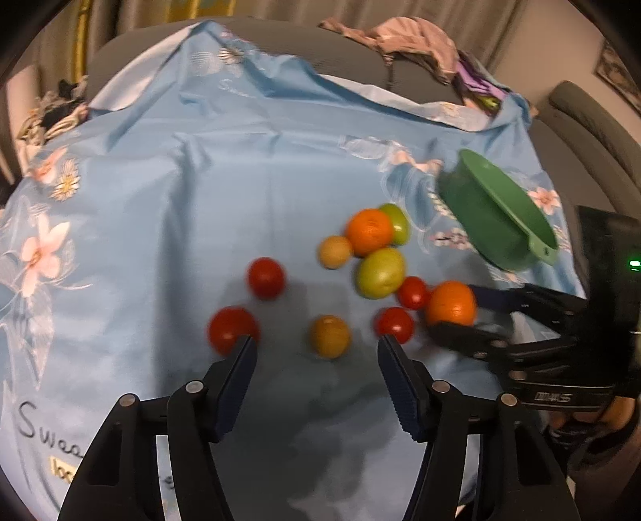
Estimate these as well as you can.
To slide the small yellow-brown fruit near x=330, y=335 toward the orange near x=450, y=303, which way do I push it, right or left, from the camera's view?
right
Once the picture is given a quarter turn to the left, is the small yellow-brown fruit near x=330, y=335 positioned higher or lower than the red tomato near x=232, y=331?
higher
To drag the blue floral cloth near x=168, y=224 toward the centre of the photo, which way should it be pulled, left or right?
right
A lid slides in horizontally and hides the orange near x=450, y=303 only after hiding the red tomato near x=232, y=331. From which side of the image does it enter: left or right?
left
